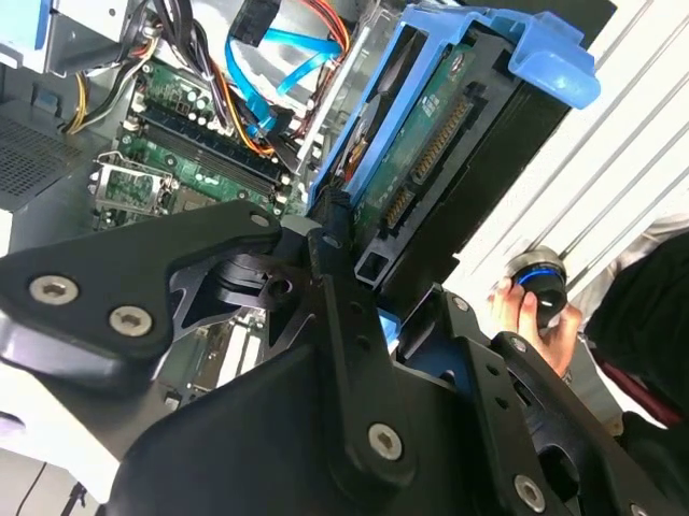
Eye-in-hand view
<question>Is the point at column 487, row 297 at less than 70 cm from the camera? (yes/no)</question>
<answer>Yes</answer>
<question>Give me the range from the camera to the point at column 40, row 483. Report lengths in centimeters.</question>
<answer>137.6 cm</answer>
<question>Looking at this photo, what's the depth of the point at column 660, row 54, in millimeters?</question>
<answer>376 mm</answer>
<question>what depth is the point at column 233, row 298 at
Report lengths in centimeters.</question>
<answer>10.6 cm</answer>
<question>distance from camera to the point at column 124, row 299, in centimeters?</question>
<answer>7.0 cm</answer>
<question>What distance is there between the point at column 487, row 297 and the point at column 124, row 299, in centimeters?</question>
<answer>50.8 cm</answer>
